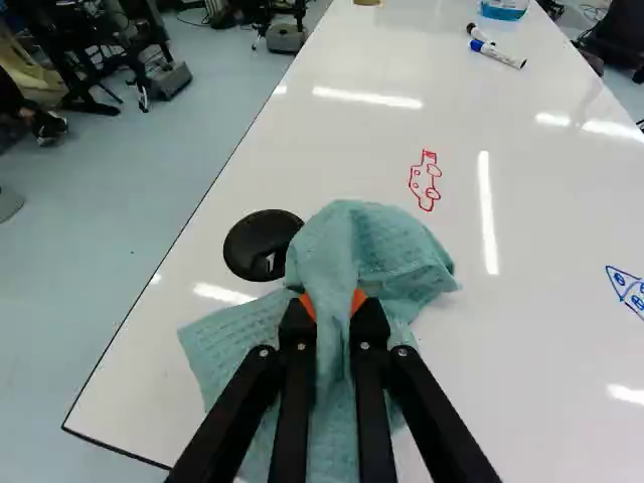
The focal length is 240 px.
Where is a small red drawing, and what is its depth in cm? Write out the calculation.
Pixel: (425, 181)
Opposite edges: (407, 179), (436, 181)
Span in pixels = sqrt((436 - 407)^2 + (181 - 179)^2) = 29 px
Real span ≈ 3.5 cm
Depth = focal length * real span / span in pixels = 240 * 3.5 / 29 = 29.0 cm
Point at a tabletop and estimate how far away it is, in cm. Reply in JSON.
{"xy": [362, 132], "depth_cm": 34.5}
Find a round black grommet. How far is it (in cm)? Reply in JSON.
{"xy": [260, 245], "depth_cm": 22.1}
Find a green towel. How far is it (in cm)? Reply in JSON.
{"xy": [392, 247], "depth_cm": 19.9}
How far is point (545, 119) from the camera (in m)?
0.366
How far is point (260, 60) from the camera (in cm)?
219.2
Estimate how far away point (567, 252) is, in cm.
24.2
